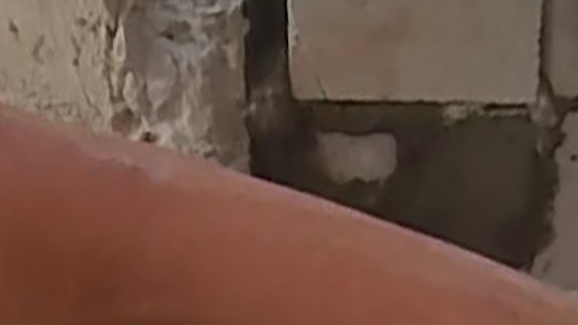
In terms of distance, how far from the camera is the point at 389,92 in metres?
0.66

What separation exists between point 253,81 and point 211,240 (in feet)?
1.55

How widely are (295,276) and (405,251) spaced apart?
0.03m

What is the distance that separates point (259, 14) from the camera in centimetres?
65.2

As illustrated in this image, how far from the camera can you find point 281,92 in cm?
65.7

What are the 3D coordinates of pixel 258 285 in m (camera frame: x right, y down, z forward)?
(-0.006, 0.023, 0.190)

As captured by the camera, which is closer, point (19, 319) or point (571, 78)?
point (19, 319)

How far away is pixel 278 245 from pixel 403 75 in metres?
0.47

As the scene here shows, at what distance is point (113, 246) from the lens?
185 mm

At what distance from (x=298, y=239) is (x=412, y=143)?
478 millimetres

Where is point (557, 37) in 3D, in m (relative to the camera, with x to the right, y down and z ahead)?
(0.158, -0.074, 0.630)

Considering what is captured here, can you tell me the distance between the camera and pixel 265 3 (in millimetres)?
653

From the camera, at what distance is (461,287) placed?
0.20 meters

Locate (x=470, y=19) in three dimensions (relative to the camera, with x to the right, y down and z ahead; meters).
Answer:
(0.109, -0.087, 0.637)

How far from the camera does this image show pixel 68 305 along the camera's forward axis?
0.600 feet

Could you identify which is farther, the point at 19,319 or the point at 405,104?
the point at 405,104

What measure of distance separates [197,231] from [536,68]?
0.48 metres

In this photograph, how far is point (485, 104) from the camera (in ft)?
2.14

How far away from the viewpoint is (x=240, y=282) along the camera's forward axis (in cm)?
19.0

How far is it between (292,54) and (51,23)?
16.2 cm
